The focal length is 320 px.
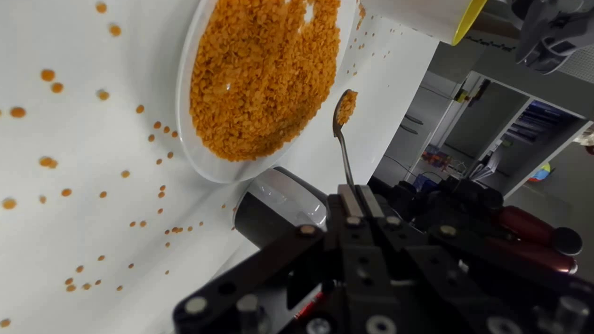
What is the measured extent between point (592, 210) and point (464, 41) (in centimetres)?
167.2

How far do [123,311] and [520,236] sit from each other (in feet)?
6.327

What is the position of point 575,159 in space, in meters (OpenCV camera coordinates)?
(2.074, -0.058, 2.440)

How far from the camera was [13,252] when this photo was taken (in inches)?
5.90

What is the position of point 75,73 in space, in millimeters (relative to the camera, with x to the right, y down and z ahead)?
(-92, -39, 131)

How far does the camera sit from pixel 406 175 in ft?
8.191

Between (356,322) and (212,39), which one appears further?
(212,39)

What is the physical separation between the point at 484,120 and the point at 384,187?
109.7 centimetres

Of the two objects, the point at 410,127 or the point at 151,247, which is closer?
the point at 151,247

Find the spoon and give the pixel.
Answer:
(342,144)

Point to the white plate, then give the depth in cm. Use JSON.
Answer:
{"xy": [211, 168], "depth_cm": 22.2}

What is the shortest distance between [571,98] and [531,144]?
479mm

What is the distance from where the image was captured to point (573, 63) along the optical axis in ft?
7.187

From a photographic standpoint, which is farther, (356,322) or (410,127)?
(410,127)

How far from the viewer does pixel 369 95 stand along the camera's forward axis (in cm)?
50.1

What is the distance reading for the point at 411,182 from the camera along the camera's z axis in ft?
8.943

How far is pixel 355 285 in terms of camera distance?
0.277 feet

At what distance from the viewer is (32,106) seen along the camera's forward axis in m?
0.125

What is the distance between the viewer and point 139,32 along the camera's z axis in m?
0.145
